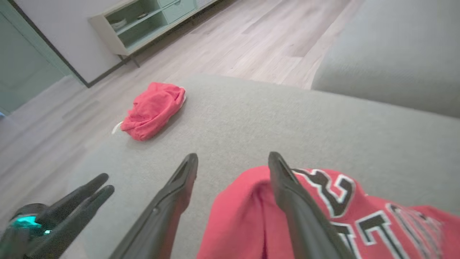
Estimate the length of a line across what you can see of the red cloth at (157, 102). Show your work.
Actual size ≈ 15.7 cm
Opposite edges: (129, 133), (174, 85)
Size in pixels = √((174 − 129)² + (133 − 85)²) = 66 px
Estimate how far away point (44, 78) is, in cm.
225.6
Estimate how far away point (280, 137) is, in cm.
29.5
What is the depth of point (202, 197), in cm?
26.7
